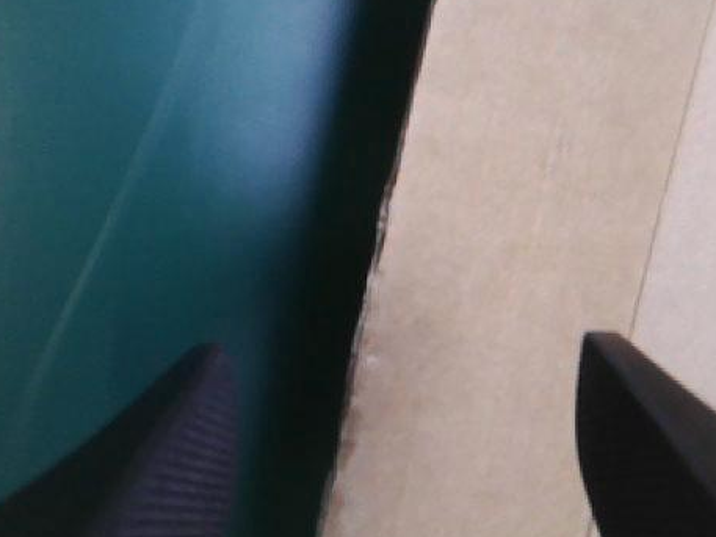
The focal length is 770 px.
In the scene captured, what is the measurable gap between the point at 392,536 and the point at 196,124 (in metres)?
0.10

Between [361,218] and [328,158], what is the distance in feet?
0.06

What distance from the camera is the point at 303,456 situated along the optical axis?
20.2 centimetres

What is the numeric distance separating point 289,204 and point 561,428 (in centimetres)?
8.9

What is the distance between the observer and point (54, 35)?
0.16 metres

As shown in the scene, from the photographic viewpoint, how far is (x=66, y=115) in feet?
0.53

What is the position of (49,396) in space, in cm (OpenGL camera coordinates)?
(-6.6, -2.7, -17.4)

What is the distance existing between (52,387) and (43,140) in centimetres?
5.3

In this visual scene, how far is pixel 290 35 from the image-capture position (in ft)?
0.57

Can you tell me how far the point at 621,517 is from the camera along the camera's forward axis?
0.10m

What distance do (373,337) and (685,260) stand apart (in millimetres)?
114

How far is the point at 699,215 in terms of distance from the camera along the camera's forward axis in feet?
0.72

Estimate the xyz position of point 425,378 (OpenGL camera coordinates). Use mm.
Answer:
(14, -23, -165)

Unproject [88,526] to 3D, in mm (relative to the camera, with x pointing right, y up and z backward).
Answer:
(-24, -23, -75)

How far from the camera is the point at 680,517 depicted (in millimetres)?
83

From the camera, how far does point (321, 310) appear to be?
194 mm

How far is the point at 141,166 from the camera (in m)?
0.17

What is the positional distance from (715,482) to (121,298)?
0.13 metres
